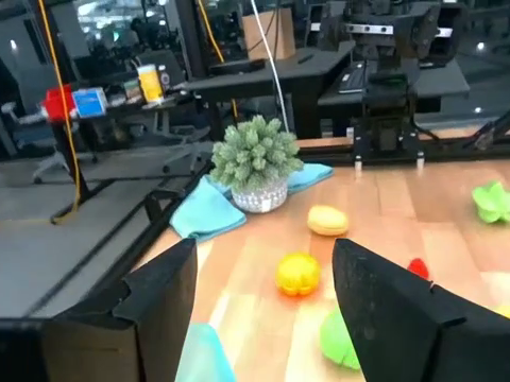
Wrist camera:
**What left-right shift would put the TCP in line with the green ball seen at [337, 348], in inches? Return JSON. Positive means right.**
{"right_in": 2.9}

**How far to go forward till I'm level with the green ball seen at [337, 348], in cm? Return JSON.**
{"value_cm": 12.9}

